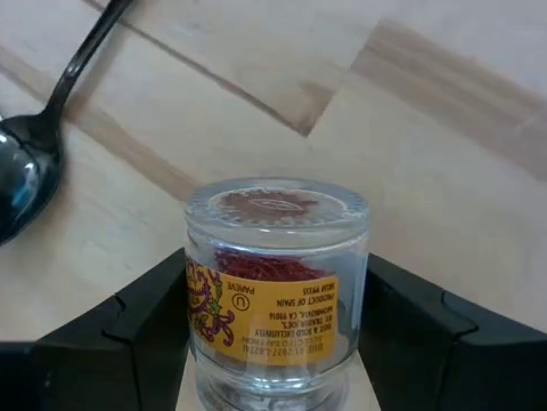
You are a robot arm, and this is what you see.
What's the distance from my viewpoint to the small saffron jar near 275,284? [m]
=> ~0.071 m
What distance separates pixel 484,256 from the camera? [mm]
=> ~117 mm
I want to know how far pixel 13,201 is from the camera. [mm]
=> ~131 mm
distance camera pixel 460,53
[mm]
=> ~113 mm
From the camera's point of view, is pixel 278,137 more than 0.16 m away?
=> no
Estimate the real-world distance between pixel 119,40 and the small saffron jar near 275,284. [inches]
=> ~4.6 in
